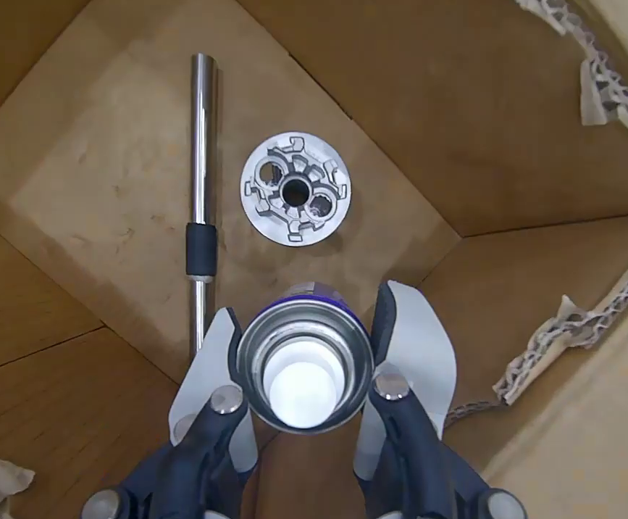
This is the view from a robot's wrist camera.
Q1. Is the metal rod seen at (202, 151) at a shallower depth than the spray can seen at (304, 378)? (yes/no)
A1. no

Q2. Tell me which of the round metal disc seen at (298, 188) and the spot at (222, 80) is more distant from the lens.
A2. The spot at (222, 80), I'd say.

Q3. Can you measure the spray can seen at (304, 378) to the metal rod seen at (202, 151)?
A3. Looks like 0.179 metres.

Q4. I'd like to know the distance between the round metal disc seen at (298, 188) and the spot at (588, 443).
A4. Somewhere around 0.161 metres.

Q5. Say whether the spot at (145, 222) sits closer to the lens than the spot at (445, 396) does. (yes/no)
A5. no

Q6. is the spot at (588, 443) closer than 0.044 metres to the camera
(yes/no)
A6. no

